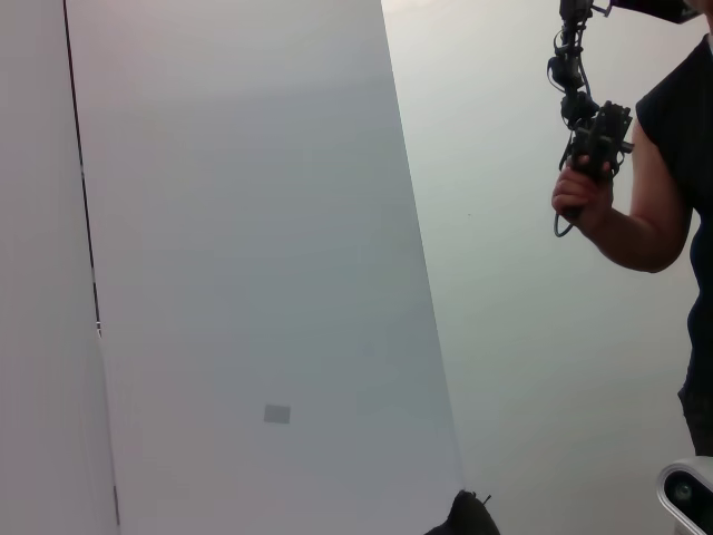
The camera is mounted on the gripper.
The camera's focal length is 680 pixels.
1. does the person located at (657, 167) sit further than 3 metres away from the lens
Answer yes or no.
no
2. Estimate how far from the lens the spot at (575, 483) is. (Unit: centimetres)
About 202.7 centimetres from the camera.
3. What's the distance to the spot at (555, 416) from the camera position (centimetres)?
The depth is 204.0 centimetres.
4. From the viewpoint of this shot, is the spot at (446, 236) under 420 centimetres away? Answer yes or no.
yes
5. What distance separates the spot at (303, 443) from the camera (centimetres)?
It's about 80.2 centimetres away.
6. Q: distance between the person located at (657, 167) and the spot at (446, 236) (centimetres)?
Looks like 101.7 centimetres.
